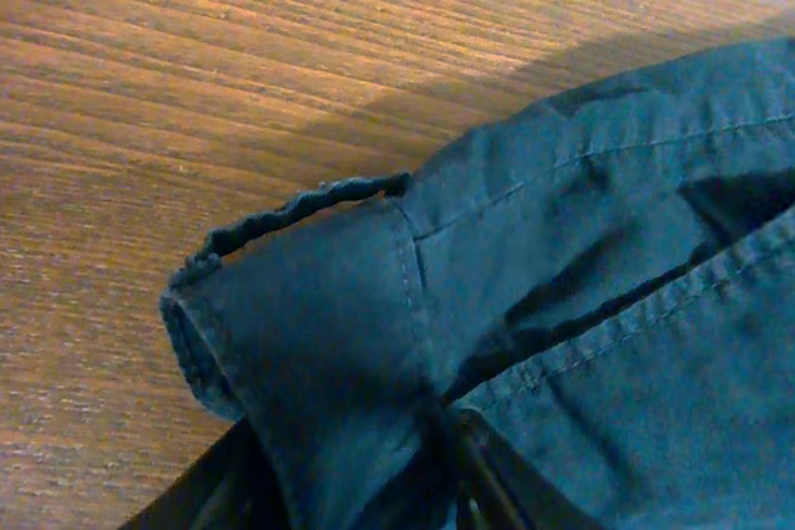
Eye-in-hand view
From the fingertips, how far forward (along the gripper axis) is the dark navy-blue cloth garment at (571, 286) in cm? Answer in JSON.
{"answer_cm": 2.3}
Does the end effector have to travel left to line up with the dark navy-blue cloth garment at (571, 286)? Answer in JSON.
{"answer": false}
